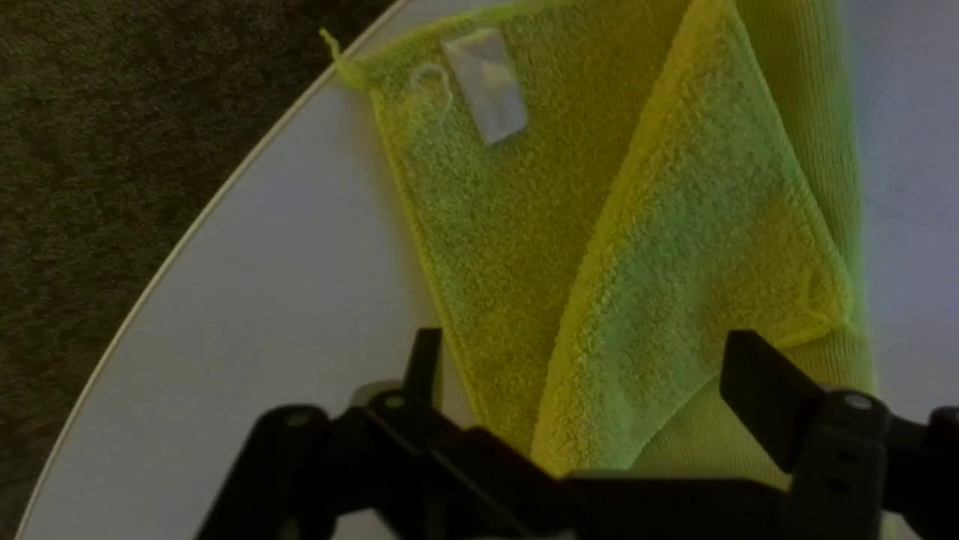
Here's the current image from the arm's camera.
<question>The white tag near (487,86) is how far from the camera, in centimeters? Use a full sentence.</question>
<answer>The white tag near (487,86) sits 19.8 cm from the camera.</answer>
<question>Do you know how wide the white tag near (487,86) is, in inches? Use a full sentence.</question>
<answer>Measured across, the white tag near (487,86) comes to 0.8 in.</answer>
